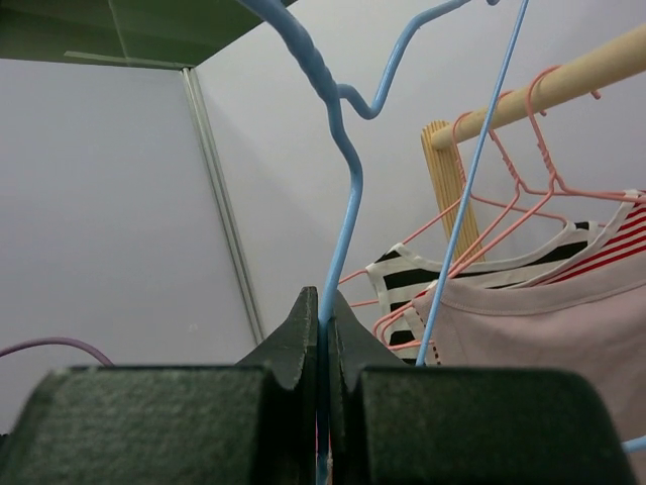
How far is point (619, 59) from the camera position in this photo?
266 millimetres

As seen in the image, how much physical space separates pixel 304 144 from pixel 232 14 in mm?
2689

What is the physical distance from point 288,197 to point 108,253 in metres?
0.415

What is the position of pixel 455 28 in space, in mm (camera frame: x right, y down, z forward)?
(212, -359, 645)

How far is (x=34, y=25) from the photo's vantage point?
7.919ft

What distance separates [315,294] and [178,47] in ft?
9.826

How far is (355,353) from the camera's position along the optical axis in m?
0.087

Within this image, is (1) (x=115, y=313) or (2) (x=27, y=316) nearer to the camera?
(2) (x=27, y=316)

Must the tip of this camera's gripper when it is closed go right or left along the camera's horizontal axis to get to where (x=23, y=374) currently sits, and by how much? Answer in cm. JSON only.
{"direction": "left", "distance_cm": 55.1}

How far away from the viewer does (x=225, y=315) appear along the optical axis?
3.494ft

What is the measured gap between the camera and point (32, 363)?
28.50 inches

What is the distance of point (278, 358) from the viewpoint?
84 mm

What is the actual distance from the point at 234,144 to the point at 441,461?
3.462ft

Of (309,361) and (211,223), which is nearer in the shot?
(309,361)

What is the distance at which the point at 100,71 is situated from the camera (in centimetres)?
87.7

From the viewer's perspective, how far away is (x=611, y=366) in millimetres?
340

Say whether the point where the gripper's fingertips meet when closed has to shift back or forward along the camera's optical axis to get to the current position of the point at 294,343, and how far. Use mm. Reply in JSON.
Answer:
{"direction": "back", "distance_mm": 56}

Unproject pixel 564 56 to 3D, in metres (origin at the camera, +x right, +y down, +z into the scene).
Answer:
(0.350, -0.281, 0.576)

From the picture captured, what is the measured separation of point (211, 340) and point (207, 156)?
1.596 feet

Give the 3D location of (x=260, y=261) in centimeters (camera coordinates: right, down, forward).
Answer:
(-17.9, 3.9, 107.0)

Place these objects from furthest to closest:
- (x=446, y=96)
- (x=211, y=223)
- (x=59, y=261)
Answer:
1. (x=211, y=223)
2. (x=59, y=261)
3. (x=446, y=96)

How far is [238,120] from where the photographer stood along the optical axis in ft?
3.246

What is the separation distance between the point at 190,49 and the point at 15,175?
2336 millimetres

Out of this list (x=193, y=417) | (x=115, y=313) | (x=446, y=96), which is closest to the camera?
(x=193, y=417)

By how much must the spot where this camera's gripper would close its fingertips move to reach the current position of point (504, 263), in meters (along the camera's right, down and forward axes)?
(0.229, 0.002, 0.357)

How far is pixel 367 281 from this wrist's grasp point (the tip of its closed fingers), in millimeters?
737

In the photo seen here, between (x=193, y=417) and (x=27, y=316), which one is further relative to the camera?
(x=27, y=316)
